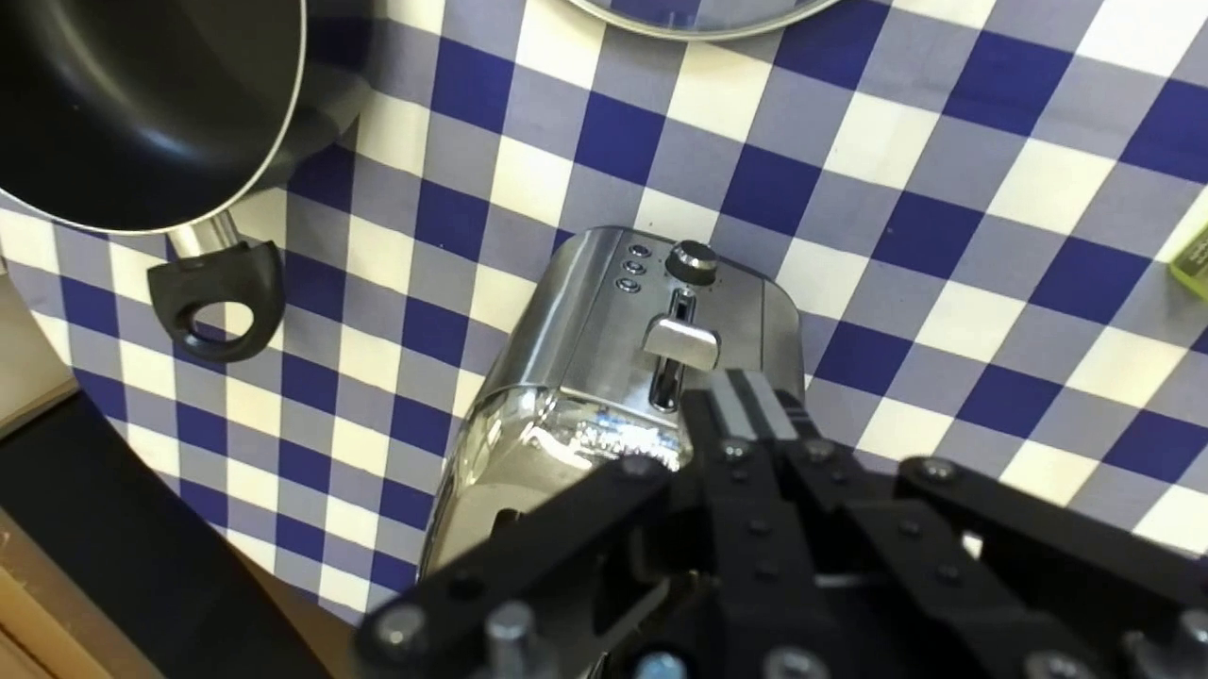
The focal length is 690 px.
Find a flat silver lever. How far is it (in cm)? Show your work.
Pixel: (681, 341)
Edges: (647, 332), (718, 354)
Span in pixels = sqrt((718 - 647)**2 + (354 - 332)**2) = 74 px
Physical span ~ 2.9 cm
Depth = focal length * physical span / span in pixels = 690 * 2.9 / 74 = 27.0 cm
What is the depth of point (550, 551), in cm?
9.8
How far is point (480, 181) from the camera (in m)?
0.413
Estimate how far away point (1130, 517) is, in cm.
42.0
